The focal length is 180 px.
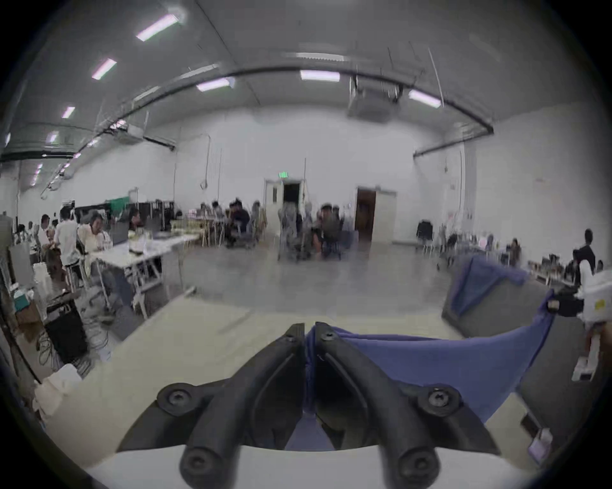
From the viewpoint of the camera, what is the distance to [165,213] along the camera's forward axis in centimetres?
628.4

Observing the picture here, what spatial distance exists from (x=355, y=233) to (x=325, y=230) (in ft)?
7.323

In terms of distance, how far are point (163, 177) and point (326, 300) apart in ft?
29.746

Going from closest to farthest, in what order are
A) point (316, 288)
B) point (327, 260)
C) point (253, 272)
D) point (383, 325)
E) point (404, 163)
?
point (383, 325) → point (316, 288) → point (253, 272) → point (327, 260) → point (404, 163)

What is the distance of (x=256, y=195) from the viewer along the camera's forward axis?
6.730 m

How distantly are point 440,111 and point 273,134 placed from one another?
650.5 cm

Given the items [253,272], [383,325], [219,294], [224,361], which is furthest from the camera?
[253,272]

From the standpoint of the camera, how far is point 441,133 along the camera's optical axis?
18.706 feet

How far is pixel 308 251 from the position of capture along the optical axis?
4175mm

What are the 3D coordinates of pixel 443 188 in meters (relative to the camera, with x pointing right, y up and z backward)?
(6.094, 2.518, -6.302)

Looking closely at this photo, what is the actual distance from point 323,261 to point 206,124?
25.121ft

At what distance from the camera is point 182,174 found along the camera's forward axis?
6508 millimetres

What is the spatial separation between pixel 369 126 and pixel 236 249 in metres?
6.690

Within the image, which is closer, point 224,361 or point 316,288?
point 224,361

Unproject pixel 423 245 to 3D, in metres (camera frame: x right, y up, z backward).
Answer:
(4.338, -0.010, -5.821)

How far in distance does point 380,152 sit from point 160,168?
991.9 cm

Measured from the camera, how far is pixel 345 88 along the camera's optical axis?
449.4cm

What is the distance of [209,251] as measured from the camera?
4157 millimetres

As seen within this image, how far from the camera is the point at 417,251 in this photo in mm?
6001

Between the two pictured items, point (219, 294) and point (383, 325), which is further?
point (219, 294)

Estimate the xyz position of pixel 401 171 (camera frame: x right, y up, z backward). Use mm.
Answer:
(3832, 2980, -6323)

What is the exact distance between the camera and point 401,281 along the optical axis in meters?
3.111

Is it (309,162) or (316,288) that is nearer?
(316,288)
